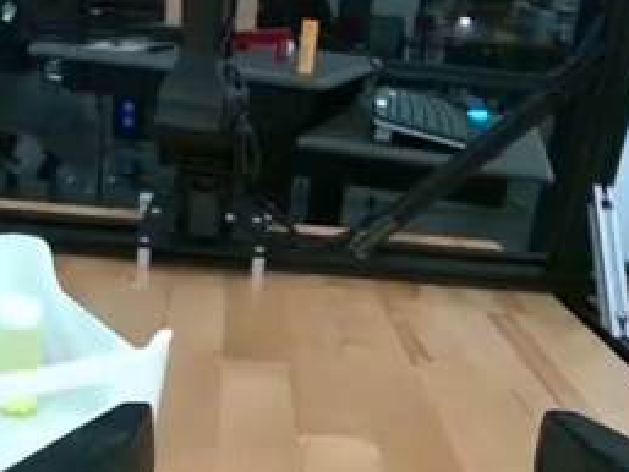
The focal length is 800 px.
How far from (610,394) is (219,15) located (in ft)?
1.428

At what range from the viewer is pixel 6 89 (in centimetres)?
38.1

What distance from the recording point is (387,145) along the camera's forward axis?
1.183 metres

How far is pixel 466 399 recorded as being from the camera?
54.3 centimetres

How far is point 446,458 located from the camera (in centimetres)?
46.5

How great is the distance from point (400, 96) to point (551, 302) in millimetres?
623

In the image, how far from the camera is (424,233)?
36.59 inches

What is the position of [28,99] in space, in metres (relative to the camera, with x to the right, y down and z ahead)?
(-0.135, -0.064, 0.374)

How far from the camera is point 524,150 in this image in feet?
3.026

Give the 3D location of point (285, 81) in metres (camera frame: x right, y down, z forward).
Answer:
(-0.045, -0.223, 1.187)

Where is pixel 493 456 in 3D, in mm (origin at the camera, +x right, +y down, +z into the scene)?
(108, 134, 475)

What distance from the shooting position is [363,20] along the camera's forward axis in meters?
1.502

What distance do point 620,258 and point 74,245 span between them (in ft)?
1.667

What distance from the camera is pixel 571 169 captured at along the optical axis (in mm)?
798

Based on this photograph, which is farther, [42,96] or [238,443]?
[238,443]

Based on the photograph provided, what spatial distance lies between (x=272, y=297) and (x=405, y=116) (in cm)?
60.4

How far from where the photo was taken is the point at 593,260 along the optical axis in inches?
30.83

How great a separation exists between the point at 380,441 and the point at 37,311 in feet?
0.706

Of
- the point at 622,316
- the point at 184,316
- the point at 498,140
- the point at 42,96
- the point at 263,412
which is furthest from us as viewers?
the point at 498,140

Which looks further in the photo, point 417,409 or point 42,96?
point 417,409

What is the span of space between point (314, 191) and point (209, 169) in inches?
19.58

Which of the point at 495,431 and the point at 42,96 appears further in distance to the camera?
the point at 495,431

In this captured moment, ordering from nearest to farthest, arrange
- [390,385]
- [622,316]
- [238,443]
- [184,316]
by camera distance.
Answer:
[238,443] → [390,385] → [184,316] → [622,316]
